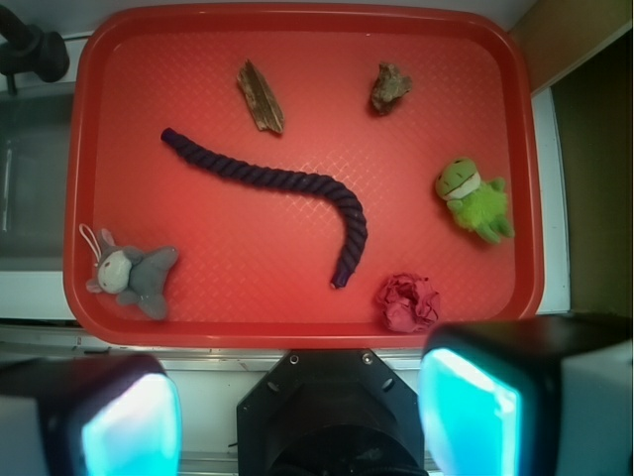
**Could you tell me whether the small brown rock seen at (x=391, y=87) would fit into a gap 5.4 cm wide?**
Yes

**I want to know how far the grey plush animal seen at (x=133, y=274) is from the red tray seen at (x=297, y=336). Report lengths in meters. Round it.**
approx 0.14 m

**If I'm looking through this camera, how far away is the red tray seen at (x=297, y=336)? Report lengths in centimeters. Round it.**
About 26 cm from the camera.

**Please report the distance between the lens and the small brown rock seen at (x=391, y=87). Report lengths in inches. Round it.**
It's roughly 10 in from the lens.

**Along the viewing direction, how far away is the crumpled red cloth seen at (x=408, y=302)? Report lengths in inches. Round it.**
I'd estimate 10 in.

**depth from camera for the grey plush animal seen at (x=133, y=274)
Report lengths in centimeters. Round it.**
About 25 cm.

